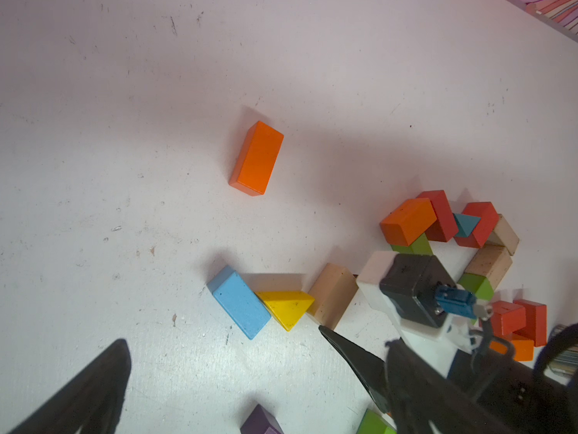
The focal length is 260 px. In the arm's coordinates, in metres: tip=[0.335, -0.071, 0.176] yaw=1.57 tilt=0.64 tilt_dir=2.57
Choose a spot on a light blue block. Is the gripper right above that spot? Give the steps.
Light blue block: pixel (235, 297)
Going straight down, the gripper lands at: (190, 273)
Error right in the picture ≈ 0.036 m
Error up in the picture ≈ -0.018 m
Picture right, in the arm's axes = (cos(yaw), sin(yaw)) = (cos(1.57), sin(1.57)) = (0.001, 1.000)
Picture up, in the arm's axes = (-sin(yaw), cos(yaw)) = (-1.000, 0.001)
Move = error right × picture right + error up × picture up = 0.036 × (0.001, 1.000) + (-0.018) × (-1.000, 0.001) = (0.018, 0.036) m
Target = tip + move = (0.335, -0.071) + (0.018, 0.036) = (0.353, -0.035) m
Distance to move = √(0.018² + 0.036²) = 0.040 m
Lined up (within 0.02 m)? 0.040 ≥ 0.02, so no
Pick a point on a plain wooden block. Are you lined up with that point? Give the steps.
Plain wooden block: pixel (334, 289)
Going straight down, the gripper lands at: (190, 273)
Error right in the picture ≈ 0.141 m
Error up in the picture ≈ -0.020 m
Picture right, in the arm's axes = (cos(yaw), sin(yaw)) = (cos(1.57), sin(1.57)) = (0.001, 1.000)
Picture up, in the arm's axes = (-sin(yaw), cos(yaw)) = (-1.000, 0.001)
Move = error right × picture right + error up × picture up = 0.141 × (0.001, 1.000) + (-0.020) × (-1.000, 0.001) = (0.020, 0.141) m
Target = tip + move = (0.335, -0.071) + (0.020, 0.141) = (0.355, 0.070) m
Distance to move = √(0.020² + 0.141²) = 0.142 m
Lined up (within 0.02 m)? 0.142 ≥ 0.02, so no
